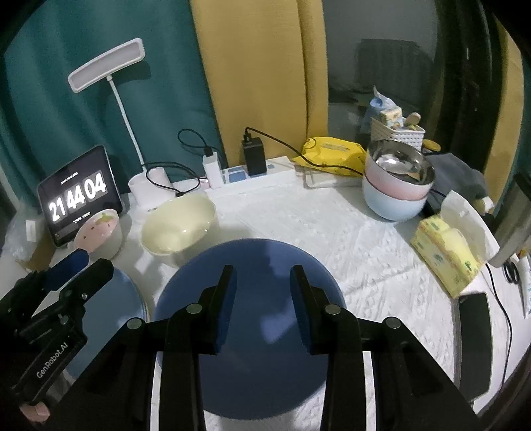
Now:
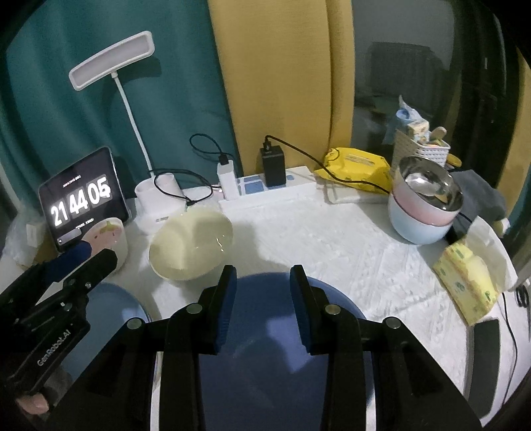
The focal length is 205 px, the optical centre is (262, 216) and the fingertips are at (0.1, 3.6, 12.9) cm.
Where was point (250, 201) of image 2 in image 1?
[233, 189]
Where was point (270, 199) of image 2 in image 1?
[252, 186]
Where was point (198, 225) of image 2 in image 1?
[186, 211]
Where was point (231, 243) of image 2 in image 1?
[216, 226]
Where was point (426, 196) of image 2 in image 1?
[397, 174]
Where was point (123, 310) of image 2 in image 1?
[118, 291]
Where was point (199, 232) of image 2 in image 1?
[186, 218]
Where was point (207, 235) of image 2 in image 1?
[194, 220]
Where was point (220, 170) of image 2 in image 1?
[205, 161]
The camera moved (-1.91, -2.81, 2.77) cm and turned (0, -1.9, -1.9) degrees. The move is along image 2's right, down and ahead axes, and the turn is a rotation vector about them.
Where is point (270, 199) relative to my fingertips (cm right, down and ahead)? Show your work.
Same point in image 1: (252, 186)
Lens distortion: small
With the camera's turn undone = (252, 186) rotated by (0, 1.9, 1.9) degrees = (260, 186)
Disparity in y = 186 - 199 = -13 px
Pixels from centre = 186 - 216 = -30 px
Depth = (focal length * move down - pixels from centre * move ahead) / disparity = (205 * (-2.81) - (-30) * 2.77) / (-13) = (-576.05 - (-83.1)) / (-13) = -492.95 / (-13) = 37.9 cm
Right of the camera = (x - centre x) * depth / focal length = (270 - 262) * 37.9 / 205 = 1.5 cm
Down from the camera = (y - centre y) * depth / focal length = (199 - 216) * 37.9 / 205 = -3.1 cm
From the fingertips = (right, down, depth) - fingertips = (1.5, -3.1, 37.9) - (0.1, 3.6, 12.9) = (1.4, -6.7, 25.0) cm
Between the fingers? no
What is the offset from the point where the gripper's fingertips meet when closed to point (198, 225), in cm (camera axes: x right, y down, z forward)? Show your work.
Same point in image 1: (186, 211)
Lens distortion: too large to triangulate
Estimated depth: about 29.6 cm
Right of the camera: about -9.6 cm
Down from the camera: about 1.4 cm
From the fingertips = (right, down, depth) - fingertips = (-9.6, 1.4, 29.6) - (0.1, 3.6, 12.9) = (-9.7, -2.2, 16.7) cm
Between the fingers? no
